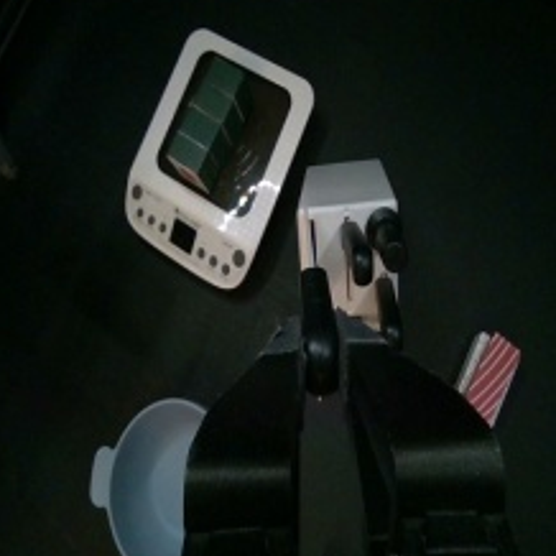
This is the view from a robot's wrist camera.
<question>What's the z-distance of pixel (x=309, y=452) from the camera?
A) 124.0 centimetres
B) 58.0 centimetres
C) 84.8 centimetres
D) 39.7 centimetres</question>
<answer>D) 39.7 centimetres</answer>
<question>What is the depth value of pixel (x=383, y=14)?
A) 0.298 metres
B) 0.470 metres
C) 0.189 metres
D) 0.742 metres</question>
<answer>B) 0.470 metres</answer>
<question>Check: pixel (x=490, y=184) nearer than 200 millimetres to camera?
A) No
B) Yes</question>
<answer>A) No</answer>
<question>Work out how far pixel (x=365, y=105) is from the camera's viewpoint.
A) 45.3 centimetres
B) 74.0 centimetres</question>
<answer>A) 45.3 centimetres</answer>
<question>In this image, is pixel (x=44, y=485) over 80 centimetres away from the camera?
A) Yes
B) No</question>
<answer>B) No</answer>
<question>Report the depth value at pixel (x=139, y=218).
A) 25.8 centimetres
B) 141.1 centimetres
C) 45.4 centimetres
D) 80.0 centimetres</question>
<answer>C) 45.4 centimetres</answer>
